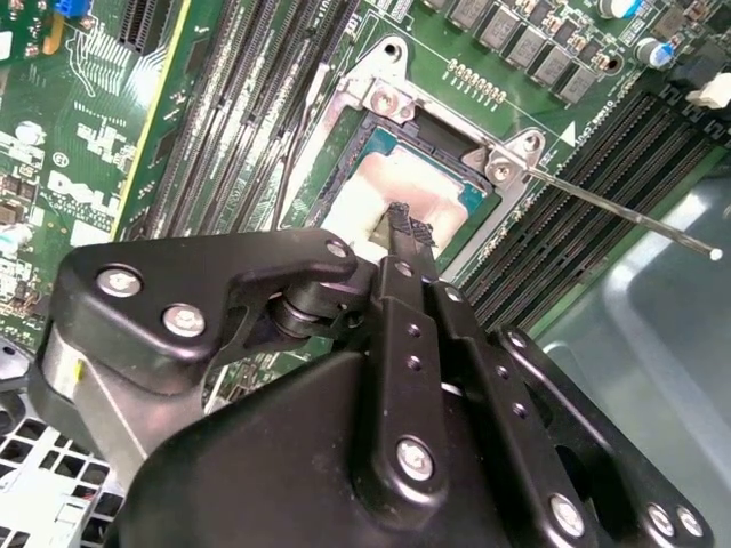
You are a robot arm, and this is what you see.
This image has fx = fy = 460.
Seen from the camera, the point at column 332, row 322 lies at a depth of 4.4 inches.
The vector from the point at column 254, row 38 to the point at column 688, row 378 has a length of 6.7 inches.
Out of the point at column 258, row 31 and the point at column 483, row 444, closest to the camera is the point at column 483, row 444.
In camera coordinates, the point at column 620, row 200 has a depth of 6.4 inches.
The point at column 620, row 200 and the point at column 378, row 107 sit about 3.7 inches from each other.
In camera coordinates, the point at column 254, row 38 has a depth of 5.3 inches.
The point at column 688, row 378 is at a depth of 5.5 inches.
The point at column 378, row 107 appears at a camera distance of 5.6 inches.
